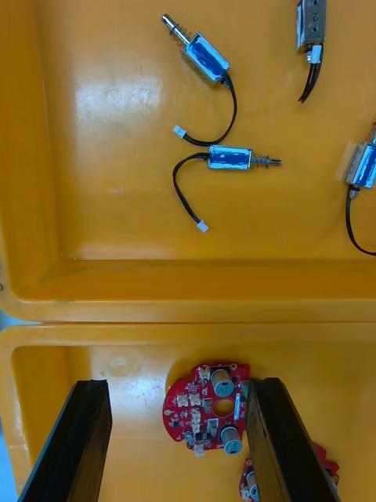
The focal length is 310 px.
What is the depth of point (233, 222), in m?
0.238
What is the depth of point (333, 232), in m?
0.238
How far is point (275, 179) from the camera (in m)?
0.229
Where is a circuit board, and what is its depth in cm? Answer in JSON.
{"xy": [195, 412], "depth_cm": 26.2}
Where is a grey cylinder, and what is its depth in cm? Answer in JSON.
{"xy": [222, 384], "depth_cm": 24.2}
